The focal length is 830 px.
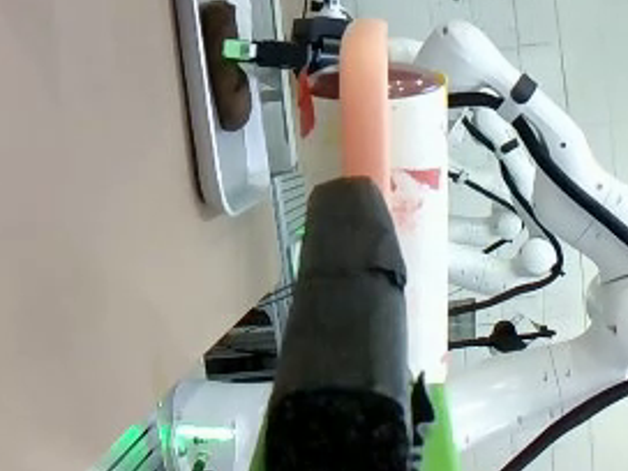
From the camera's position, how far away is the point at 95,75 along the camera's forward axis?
2.064 feet

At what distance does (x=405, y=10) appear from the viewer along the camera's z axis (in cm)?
420.8

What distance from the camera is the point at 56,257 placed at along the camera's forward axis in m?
0.540

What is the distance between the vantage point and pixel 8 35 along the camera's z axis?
0.490m

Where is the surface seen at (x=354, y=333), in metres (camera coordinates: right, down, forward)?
(0.006, 0.014, 0.118)

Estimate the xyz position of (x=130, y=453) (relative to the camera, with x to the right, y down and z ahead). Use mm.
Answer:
(-219, 260, 955)

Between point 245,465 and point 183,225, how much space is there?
0.398 m

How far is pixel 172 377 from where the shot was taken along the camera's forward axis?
0.751 meters

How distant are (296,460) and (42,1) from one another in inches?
20.22

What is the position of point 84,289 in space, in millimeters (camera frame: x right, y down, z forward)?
(-165, 39, 583)

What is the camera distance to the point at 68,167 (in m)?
0.572

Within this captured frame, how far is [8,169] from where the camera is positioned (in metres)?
0.484

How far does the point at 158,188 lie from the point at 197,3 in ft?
0.823

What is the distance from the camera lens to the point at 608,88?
3.960 metres

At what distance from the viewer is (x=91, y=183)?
610 mm
